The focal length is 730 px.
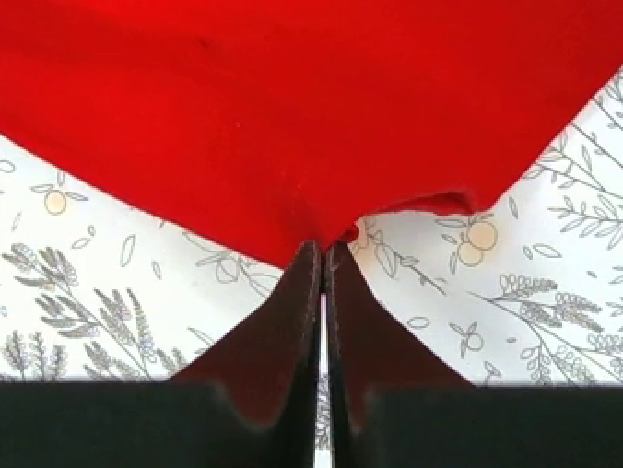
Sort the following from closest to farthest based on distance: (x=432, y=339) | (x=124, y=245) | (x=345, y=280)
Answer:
(x=345, y=280) → (x=432, y=339) → (x=124, y=245)

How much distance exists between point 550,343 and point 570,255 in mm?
31

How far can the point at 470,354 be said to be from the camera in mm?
252

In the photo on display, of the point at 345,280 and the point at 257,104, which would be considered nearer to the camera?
the point at 345,280

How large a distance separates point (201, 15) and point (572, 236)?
15.0 cm

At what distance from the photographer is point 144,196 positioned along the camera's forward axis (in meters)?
0.270

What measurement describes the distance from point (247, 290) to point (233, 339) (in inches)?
6.75

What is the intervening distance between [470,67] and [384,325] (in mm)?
161

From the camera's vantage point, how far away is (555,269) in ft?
0.795

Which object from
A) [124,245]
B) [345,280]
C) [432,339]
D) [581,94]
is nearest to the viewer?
[345,280]

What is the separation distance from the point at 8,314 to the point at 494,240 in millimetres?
189

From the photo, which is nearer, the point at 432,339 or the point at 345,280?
the point at 345,280

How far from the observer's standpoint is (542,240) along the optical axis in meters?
0.242

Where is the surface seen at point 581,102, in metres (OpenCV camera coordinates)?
(0.089, -0.043, 0.234)

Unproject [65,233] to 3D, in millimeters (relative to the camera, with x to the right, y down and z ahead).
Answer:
(-94, -1, 281)

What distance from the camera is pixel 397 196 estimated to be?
0.245 m

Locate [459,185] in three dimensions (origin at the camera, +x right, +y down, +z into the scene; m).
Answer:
(0.050, -0.017, 0.242)

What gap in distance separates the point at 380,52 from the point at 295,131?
0.131 feet

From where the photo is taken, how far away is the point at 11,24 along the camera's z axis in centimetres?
26.8

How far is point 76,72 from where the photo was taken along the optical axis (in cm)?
26.2

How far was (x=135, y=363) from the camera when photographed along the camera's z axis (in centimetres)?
28.0

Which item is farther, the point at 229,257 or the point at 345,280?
the point at 229,257

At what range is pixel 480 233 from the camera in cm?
24.6
